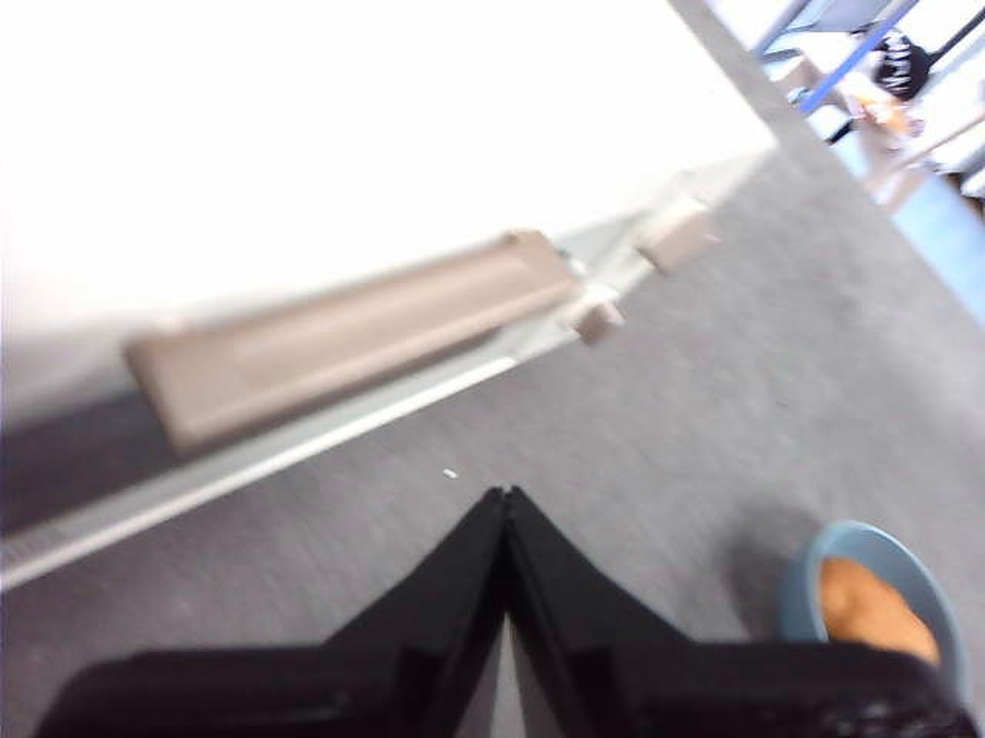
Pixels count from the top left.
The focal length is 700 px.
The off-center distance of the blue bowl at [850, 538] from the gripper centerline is 21.6 cm right.
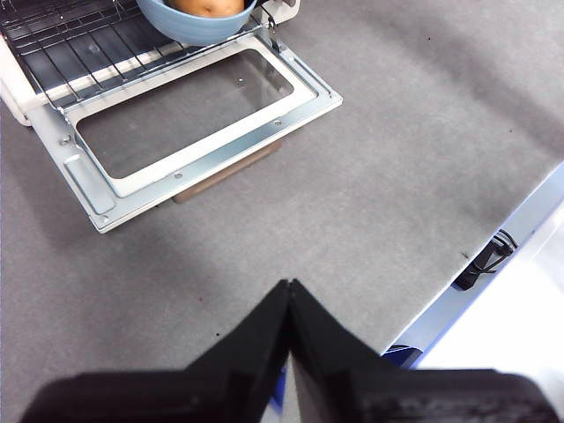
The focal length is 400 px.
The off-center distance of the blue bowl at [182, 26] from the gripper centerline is 10.6 cm left.
